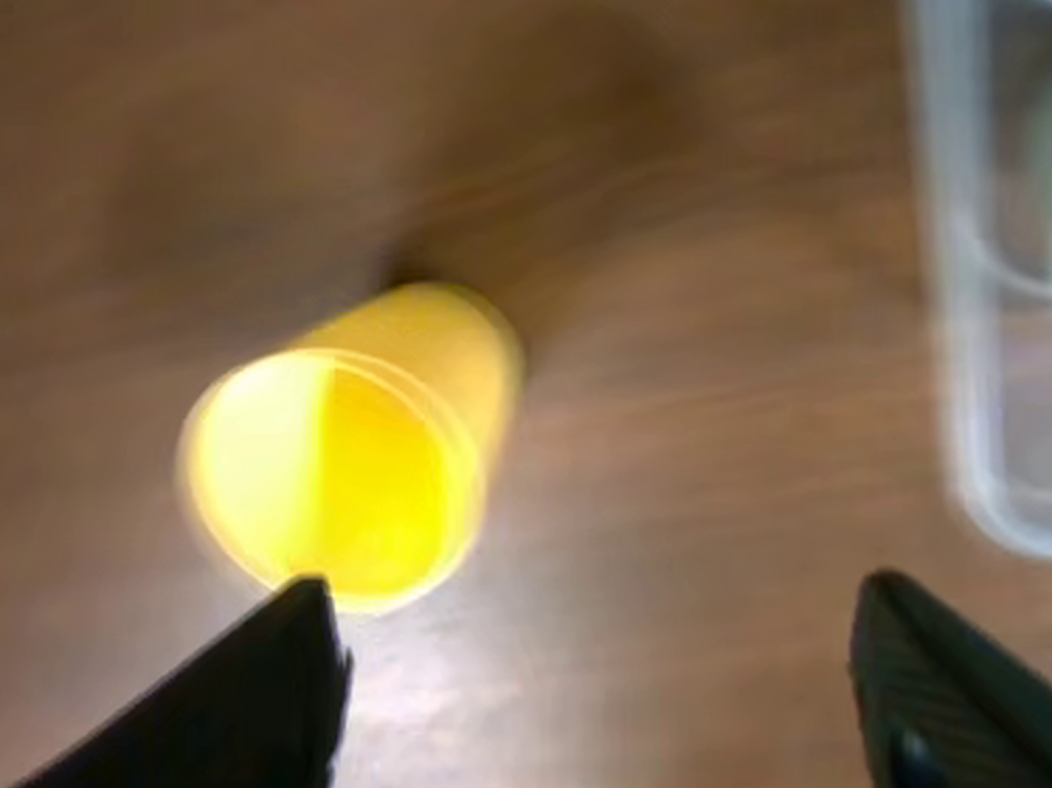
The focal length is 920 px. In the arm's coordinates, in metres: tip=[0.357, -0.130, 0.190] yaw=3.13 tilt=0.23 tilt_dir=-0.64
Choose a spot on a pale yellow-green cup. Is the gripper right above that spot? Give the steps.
Pale yellow-green cup: at (344, 434)
Spot straight below the gripper: (730, 209)
Error right in the picture: about -0.117 m
Error up in the picture: about -0.071 m
Picture right, in the arm's axes = (cos(yaw), sin(yaw)) = (cos(3.13), sin(3.13)) = (-1.000, 0.012)
Picture up, in the arm's axes = (-sin(yaw), cos(yaw)) = (-0.012, -1.000)
Move = error right * picture right + error up * picture up = -0.117 * (-1.000, 0.012) + (-0.071) * (-0.012, -1.000) = (0.118, 0.070) m
Target = tip + move = (0.357, -0.130) + (0.118, 0.070) = (0.475, -0.060) m
Length of the move = sqrt(0.118^2 + 0.070^2) = 0.137 m
Lined up (within 0.02 m)? 0.137 >= 0.02, so no
